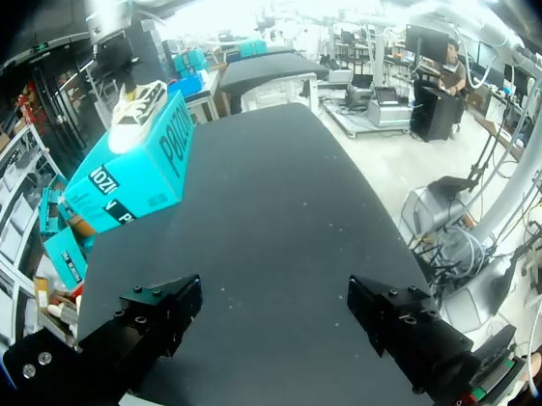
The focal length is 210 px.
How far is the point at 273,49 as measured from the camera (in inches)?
85.22

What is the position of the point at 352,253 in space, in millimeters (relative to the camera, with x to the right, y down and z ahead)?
(121, 75, 282)

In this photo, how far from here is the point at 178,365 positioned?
0.650 feet

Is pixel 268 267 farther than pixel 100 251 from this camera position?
No

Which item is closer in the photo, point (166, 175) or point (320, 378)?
point (320, 378)

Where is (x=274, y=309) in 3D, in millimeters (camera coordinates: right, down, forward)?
(5, 142, 247)

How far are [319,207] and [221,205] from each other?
0.601 feet

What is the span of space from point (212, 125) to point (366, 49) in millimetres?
3091

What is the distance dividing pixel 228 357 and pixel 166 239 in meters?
0.244

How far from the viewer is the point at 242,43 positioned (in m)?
2.071

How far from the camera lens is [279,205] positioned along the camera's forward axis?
0.365m

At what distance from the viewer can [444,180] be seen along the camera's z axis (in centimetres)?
69.5

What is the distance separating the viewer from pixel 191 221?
37.3 cm

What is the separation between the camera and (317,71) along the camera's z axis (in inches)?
42.46

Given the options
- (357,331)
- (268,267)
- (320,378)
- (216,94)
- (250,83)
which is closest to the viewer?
(320,378)

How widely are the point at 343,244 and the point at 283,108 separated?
0.539 m

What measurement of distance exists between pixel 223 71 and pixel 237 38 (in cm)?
312.7

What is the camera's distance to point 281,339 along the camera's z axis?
0.713ft

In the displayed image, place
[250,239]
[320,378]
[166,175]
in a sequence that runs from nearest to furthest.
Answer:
[320,378] → [250,239] → [166,175]

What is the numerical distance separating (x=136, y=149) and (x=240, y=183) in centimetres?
22.1

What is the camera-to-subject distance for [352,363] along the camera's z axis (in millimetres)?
179

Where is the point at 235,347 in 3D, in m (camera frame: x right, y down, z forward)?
(-0.048, 0.190, 0.216)

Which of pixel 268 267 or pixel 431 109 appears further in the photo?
pixel 431 109
